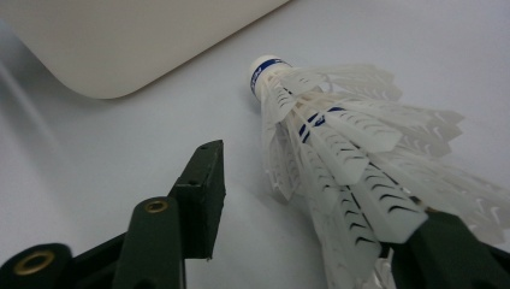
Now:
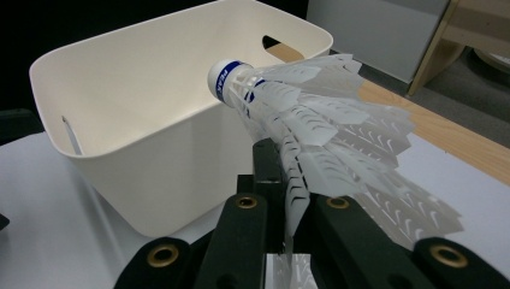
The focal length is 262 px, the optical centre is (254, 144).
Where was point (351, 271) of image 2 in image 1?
on the gripper
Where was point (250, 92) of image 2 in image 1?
moved
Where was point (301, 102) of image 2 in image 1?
moved
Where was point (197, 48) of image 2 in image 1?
out of view
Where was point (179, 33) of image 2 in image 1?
out of view
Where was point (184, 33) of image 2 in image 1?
out of view
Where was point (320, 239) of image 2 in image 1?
on the gripper
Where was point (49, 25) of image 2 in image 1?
out of view
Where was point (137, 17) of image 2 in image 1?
out of view
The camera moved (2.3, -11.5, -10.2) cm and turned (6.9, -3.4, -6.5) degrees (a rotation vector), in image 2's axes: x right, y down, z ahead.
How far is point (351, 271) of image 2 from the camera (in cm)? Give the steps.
In image 1: it moves with the camera, so can't triangulate
Estimated depth ≈ 5.0 cm
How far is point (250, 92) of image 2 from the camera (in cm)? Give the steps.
In image 1: it moved, so can't triangulate
Estimated depth ≈ 11.3 cm
